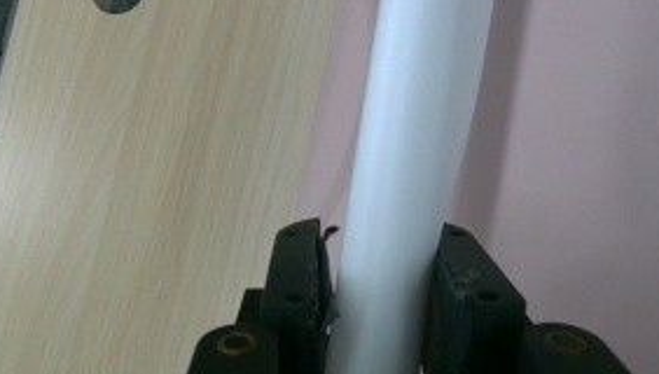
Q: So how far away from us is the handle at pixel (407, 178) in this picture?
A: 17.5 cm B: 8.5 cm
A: B: 8.5 cm
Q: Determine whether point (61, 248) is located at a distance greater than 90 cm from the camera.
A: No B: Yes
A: A: No
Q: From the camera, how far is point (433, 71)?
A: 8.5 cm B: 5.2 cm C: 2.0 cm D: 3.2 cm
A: A: 8.5 cm
